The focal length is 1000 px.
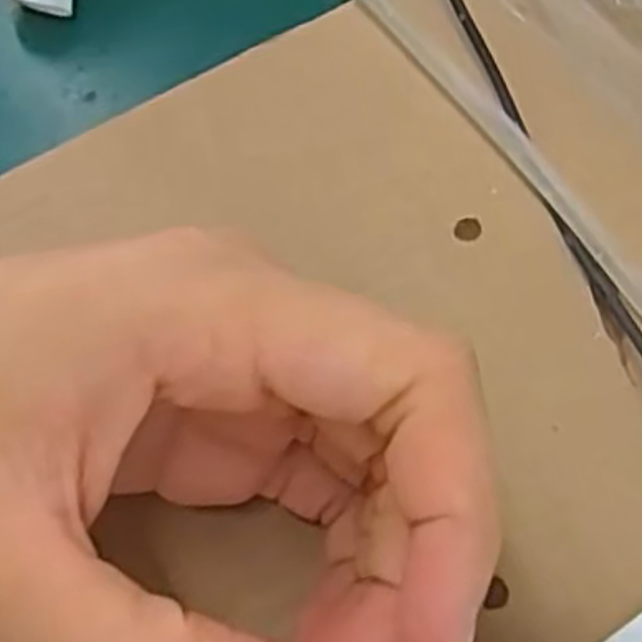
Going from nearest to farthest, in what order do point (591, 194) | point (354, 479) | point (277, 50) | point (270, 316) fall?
point (270, 316) → point (354, 479) → point (591, 194) → point (277, 50)

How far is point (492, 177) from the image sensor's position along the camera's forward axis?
0.221m

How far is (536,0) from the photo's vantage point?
9.36 inches

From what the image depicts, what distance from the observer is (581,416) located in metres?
0.201

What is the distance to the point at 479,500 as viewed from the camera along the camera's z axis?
14.3cm

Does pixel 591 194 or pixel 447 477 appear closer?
pixel 447 477

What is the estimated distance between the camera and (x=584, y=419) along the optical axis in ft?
0.658

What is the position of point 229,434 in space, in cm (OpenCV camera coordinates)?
(-1.5, 1.9, 17.8)

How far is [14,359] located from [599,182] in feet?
0.433

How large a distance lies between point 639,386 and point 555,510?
0.031m

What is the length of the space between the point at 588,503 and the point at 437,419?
65 mm

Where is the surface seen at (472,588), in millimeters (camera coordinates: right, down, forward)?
(21, 36, 141)

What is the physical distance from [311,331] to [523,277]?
0.085 m

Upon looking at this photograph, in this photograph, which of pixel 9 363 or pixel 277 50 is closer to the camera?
pixel 9 363

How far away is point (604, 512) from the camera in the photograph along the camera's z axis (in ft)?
0.633

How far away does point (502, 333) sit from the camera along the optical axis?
0.212m

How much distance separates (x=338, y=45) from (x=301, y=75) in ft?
0.041

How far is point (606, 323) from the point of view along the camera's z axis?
0.207 m

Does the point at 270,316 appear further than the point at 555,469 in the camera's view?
No

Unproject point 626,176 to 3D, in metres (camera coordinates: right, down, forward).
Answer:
(0.069, -0.032, 0.218)

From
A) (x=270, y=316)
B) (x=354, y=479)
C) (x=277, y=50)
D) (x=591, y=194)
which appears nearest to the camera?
(x=270, y=316)

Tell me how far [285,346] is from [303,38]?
0.413 ft

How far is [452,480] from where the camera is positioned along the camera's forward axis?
0.469 feet
